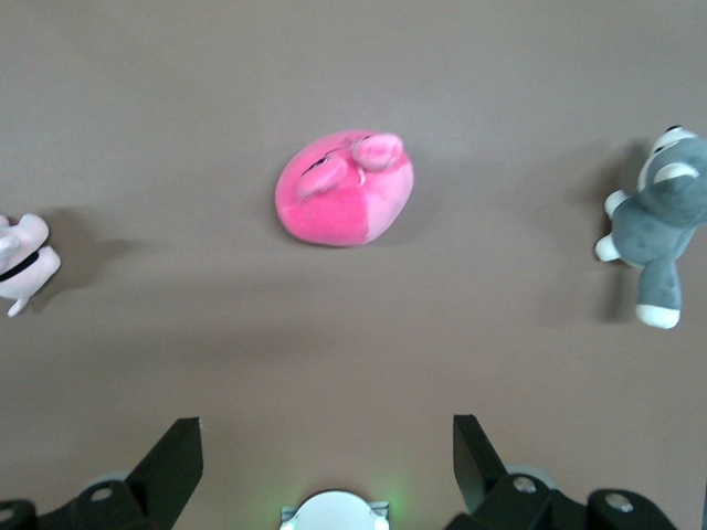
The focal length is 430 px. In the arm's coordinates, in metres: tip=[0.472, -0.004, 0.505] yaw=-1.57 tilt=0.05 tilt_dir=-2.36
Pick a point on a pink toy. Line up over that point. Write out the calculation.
Pink toy: pixel (345, 188)
Going straight down, the gripper lands at: (335, 256)
Error right in the picture ≈ 0.015 m
Error up in the picture ≈ 0.100 m
Picture right, in the arm's axes = (cos(yaw), sin(yaw)) = (cos(-1.57), sin(-1.57)) = (0.001, -1.000)
Picture up, in the arm's axes = (-sin(yaw), cos(yaw)) = (1.000, 0.001)
Move = error right * picture right + error up * picture up = 0.015 * (0.001, -1.000) + 0.100 * (1.000, 0.001) = (0.100, -0.015) m
New position = tip + move = (0.472, -0.004) + (0.100, -0.015) = (0.572, -0.019) m
Distance to move = sqrt(0.100^2 + (-0.015)^2) = 0.101 m
Lined up already (within 0.02 m)? 0.101 >= 0.02, so no
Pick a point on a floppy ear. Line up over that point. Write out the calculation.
Floppy ear: pixel (377, 151)
Going straight down, the gripper lands at: (335, 256)
Error right in the picture ≈ 0.050 m
Error up in the picture ≈ 0.138 m
Picture right, in the arm's axes = (cos(yaw), sin(yaw)) = (cos(-1.57), sin(-1.57)) = (0.001, -1.000)
Picture up, in the arm's axes = (-sin(yaw), cos(yaw)) = (1.000, 0.001)
Move = error right * picture right + error up * picture up = 0.050 * (0.001, -1.000) + 0.138 * (1.000, 0.001) = (0.138, -0.050) m
New position = tip + move = (0.472, -0.004) + (0.138, -0.050) = (0.610, -0.054) m
Distance to move = sqrt(0.138^2 + (-0.050)^2) = 0.147 m
Lined up already (within 0.02 m)? 0.147 >= 0.02, so no
